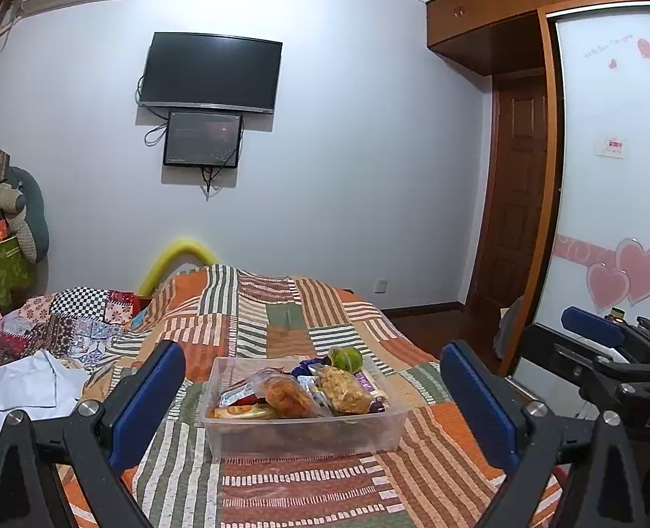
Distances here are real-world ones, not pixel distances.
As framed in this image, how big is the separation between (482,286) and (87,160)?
2804 mm

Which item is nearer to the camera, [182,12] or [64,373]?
[64,373]

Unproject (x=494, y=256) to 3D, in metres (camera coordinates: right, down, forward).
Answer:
(1.297, -0.049, 2.107)

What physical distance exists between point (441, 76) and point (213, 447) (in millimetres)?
2433

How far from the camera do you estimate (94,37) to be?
39.08 inches

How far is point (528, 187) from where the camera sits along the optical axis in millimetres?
1781

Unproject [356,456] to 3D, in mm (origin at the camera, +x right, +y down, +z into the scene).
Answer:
(44, 259, 358)

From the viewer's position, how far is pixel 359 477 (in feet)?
1.019

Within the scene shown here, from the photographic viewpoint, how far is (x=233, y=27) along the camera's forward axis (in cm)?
129.3

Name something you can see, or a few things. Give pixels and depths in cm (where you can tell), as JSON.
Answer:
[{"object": "wardrobe", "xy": [616, 181]}, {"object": "patterned quilt", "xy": [77, 317], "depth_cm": 80.5}, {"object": "patchwork bedspread", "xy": [304, 523]}, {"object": "yellow nut bag", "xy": [344, 390], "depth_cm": 35.6}, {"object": "clear plastic bin", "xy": [233, 433]}, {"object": "TV", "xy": [212, 73], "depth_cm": 128.8}]

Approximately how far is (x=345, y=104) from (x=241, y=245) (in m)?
1.038

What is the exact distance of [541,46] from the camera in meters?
1.169

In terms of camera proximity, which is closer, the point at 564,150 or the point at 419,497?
the point at 419,497

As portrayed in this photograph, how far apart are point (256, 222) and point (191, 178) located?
0.440 metres

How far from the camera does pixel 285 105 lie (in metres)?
1.552

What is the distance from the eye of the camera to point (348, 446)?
1.152 feet

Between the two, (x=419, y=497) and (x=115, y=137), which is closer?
(x=419, y=497)

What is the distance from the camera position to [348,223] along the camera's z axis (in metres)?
1.905
